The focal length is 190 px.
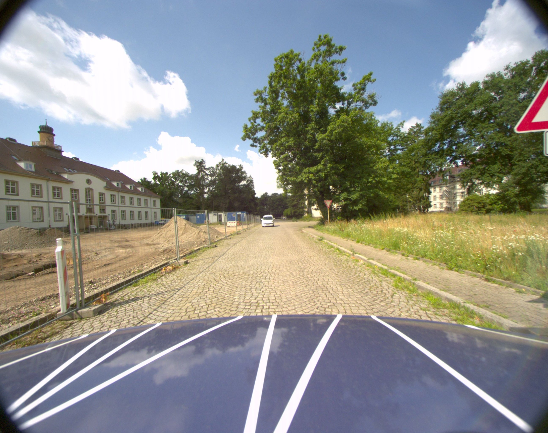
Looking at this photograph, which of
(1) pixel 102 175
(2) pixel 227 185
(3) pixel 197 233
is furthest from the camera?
(2) pixel 227 185

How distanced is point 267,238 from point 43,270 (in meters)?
11.5

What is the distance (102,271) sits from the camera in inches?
298

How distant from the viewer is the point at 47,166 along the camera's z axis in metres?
35.4

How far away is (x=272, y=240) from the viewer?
42.2 ft

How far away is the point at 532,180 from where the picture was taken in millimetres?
26575

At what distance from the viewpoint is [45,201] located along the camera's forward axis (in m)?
32.4

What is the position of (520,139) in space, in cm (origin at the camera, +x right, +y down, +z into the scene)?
(222, -72, 174)

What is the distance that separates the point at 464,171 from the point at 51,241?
58672 mm

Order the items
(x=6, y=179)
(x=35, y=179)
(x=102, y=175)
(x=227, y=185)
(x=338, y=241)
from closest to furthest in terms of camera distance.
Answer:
(x=338, y=241), (x=6, y=179), (x=35, y=179), (x=102, y=175), (x=227, y=185)

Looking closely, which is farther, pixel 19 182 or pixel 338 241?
pixel 19 182

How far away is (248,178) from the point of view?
79.9 metres

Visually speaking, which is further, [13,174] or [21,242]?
[13,174]

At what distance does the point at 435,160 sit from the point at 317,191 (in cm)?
3702

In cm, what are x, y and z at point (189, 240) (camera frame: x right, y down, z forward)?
(-651, 169, 1470)

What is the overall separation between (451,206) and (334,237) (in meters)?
88.8

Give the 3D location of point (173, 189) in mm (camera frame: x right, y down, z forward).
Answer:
(-40662, -11528, 77054)

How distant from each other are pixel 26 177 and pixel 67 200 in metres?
6.62

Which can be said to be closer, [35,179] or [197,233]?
[197,233]

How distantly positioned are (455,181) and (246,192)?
78.3m

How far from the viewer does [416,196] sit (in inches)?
1883

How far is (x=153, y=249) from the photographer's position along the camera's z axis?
13182mm

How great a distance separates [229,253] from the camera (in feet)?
29.1
